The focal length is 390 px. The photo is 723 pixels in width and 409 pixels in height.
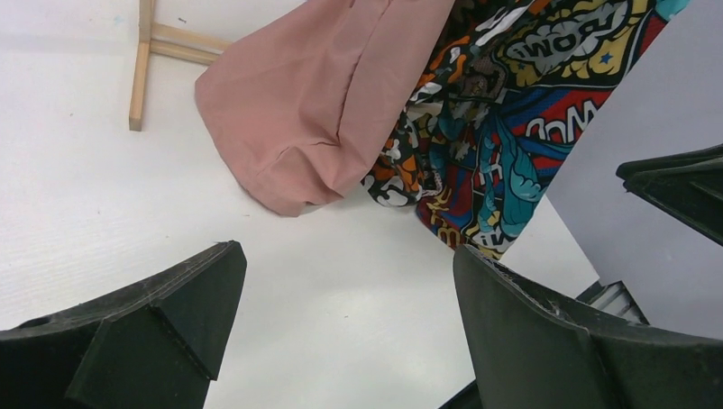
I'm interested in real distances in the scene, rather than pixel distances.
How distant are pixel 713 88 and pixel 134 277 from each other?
0.85m

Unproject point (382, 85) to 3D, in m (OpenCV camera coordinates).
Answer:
(0.021, -0.120, 0.393)

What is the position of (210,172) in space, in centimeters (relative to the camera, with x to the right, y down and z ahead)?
(-18.5, -3.9, 47.6)

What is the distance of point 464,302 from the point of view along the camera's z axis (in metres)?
0.13

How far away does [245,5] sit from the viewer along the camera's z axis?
2.131ft

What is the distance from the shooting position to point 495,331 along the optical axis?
101mm

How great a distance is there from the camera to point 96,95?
0.46 m

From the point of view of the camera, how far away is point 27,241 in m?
0.36

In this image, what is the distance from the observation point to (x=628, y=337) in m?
0.06

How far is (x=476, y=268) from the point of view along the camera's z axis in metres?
0.12

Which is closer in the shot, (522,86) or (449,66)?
(449,66)

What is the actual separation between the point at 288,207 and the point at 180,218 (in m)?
0.12

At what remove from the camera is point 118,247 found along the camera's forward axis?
0.39 meters

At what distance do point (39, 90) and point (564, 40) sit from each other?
22.82 inches

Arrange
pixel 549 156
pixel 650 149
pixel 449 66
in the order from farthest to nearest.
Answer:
pixel 650 149, pixel 549 156, pixel 449 66

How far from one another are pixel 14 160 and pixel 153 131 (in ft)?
0.44

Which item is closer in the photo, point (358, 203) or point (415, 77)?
point (415, 77)

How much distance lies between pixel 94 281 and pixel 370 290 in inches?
11.80

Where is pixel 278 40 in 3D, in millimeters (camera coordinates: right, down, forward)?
(-117, -230, 545)

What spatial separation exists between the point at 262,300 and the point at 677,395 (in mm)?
422

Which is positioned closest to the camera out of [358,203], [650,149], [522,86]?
[522,86]

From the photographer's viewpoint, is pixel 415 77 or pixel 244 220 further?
pixel 244 220

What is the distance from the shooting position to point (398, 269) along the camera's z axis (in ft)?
1.76
